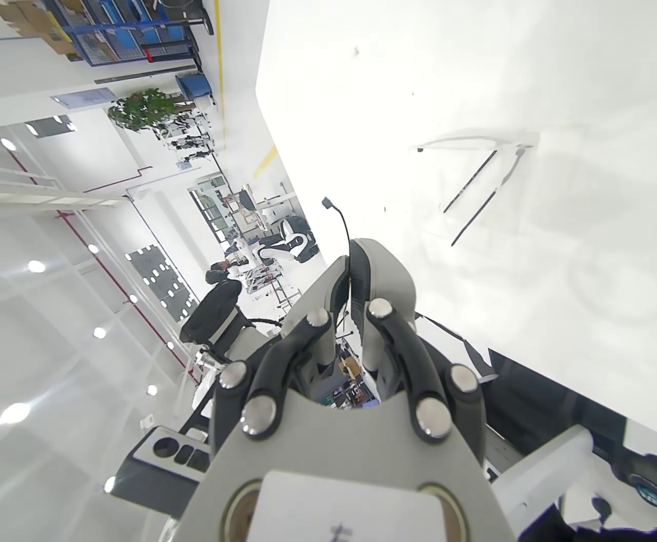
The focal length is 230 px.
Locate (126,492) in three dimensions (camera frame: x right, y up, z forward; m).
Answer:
(-0.156, -0.168, 0.159)

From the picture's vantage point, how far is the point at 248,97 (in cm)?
291.2

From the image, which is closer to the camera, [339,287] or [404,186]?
[339,287]

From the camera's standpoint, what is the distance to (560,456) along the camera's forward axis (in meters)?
0.453

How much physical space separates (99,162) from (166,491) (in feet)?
23.779

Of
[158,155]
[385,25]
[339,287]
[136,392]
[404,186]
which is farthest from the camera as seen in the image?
[158,155]

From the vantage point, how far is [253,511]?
0.151ft

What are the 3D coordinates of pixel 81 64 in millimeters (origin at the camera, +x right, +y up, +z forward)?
(-3844, 2726, 3257)

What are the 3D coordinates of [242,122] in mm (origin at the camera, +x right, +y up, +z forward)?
(-1708, 2102, 3668)

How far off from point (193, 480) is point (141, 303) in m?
7.377

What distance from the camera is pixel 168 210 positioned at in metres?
5.539

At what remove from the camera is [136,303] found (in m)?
5.543

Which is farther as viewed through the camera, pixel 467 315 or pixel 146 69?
pixel 146 69

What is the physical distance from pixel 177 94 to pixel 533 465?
619.2cm

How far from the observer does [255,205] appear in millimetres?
2618

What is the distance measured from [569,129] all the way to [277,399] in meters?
0.224

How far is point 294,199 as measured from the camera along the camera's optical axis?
3.249 meters

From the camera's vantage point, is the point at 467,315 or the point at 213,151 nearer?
the point at 467,315

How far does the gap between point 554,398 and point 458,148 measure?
67.3cm

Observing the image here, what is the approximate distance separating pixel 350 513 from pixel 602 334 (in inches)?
10.19

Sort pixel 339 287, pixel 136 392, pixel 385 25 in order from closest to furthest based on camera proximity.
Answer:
pixel 339 287, pixel 385 25, pixel 136 392

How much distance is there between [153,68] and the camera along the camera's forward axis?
3.695 metres

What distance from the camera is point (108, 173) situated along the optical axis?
4974 mm
